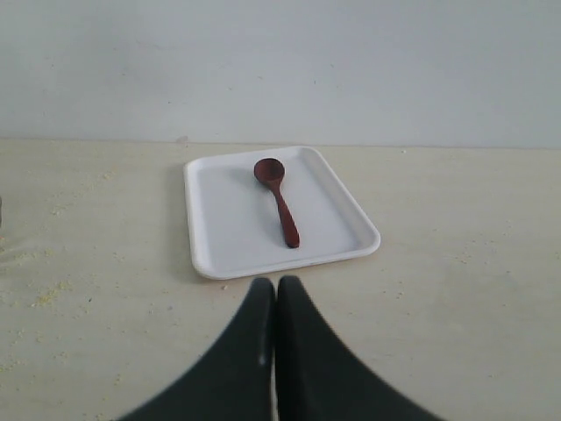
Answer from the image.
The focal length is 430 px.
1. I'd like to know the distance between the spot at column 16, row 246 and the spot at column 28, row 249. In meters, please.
about 0.017 m
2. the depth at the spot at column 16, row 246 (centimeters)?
about 46.7 cm
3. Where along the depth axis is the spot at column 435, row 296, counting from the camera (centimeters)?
about 39.4 cm
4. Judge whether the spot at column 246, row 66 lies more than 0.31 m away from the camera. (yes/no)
yes
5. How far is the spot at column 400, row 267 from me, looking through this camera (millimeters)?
about 428 mm
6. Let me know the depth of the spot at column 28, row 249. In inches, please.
about 18.2 in
